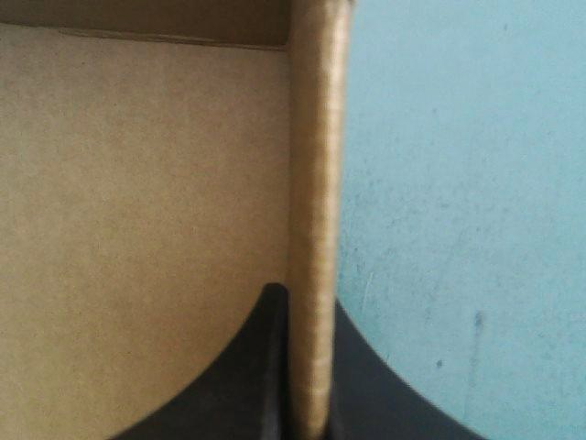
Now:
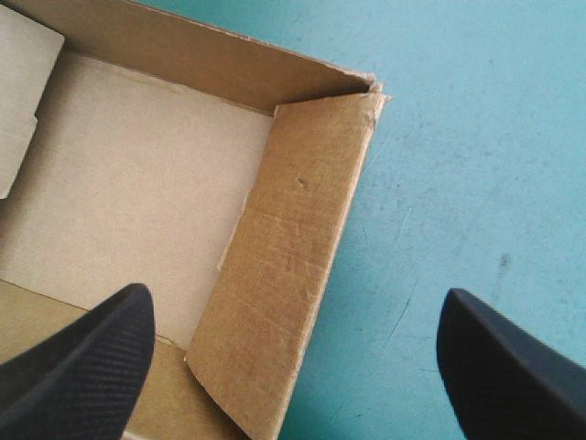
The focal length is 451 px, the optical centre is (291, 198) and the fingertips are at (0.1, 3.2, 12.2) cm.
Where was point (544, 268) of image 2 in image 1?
[521, 322]
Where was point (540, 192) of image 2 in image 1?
[505, 241]
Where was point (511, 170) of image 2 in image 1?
[471, 221]
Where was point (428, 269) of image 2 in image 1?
[400, 339]
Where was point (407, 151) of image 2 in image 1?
[361, 211]
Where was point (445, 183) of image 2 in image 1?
[405, 242]
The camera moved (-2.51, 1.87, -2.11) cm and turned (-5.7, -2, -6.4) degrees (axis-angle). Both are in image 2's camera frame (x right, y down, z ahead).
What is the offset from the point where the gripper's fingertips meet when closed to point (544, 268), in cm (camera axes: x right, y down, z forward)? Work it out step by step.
Same point in image 1: (521, 322)
Lens distortion: small
With the camera's turn undone = (521, 322) rotated by (5.7, 2, 6.4) degrees = (522, 302)
Shift in y = 302 - 268 = 34 px
Pixels from centre = 302 - 198 = 104 px
Depth = (focal length * move down - pixels from centre * move ahead) / shift = (451 * 1.87 - 104 * (-2.11)) / 34 = (843.37 - (-219.44)) / 34 = 1062.81 / 34 = 31.3 cm
Right of the camera ≈ 17.3 cm
Down from the camera ≈ 4.8 cm
From the fingertips = (right, down, depth) - fingertips = (17.3, 4.8, 31.3) - (0.1, 3.2, 12.2) = (17.2, 1.6, 19.1) cm
Between the fingers? no
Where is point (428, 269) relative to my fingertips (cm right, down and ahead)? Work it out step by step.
Same point in image 1: (400, 339)
Lens distortion: small
With the camera's turn undone = (400, 339) rotated by (5.7, 2, 6.4) degrees = (400, 304)
Shift in y = 304 - 269 = 35 px
Pixels from centre = 304 - 198 = 106 px
Depth = (focal length * move down - pixels from centre * move ahead) / shift = (451 * 1.87 - 106 * (-2.11)) / 35 = (843.37 - (-223.66)) / 35 = 1067.03 / 35 = 30.5 cm
Right of the camera = (x - centre x) * depth / focal length = (428 - 291) * 30.5 / 451 = 9.3 cm
Down from the camera = (y - centre y) * depth / focal length = (269 - 198) * 30.5 / 451 = 4.8 cm
From the fingertips = (right, down, depth) - fingertips = (9.3, 4.8, 30.5) - (0.1, 3.2, 12.2) = (9.2, 1.6, 18.3) cm
Between the fingers? no
